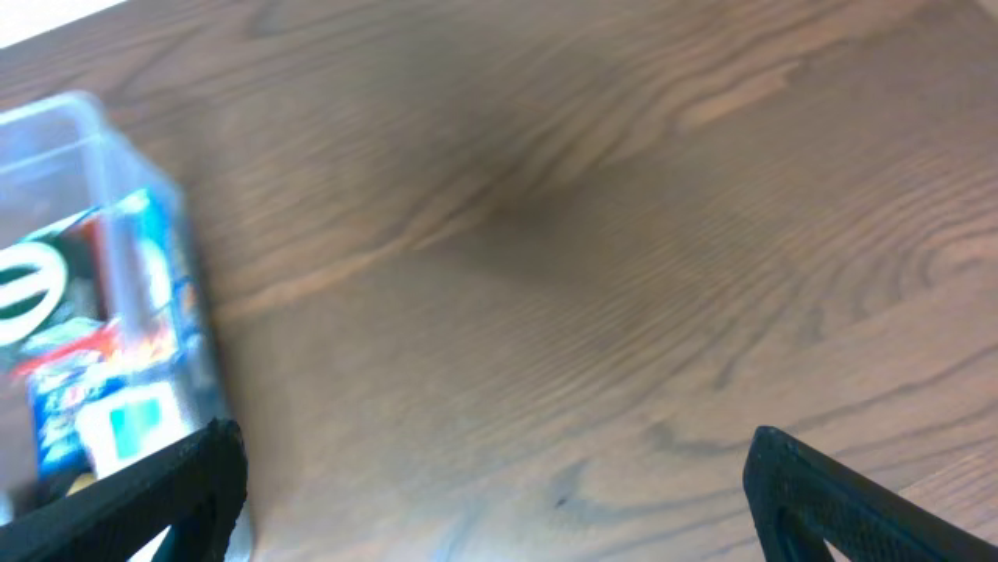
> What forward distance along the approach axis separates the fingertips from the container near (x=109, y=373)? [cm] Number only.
18.0
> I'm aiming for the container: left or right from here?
left
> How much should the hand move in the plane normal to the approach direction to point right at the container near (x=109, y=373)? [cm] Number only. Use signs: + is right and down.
[-23.5, 10.8]
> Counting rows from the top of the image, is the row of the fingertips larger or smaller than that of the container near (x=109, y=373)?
larger
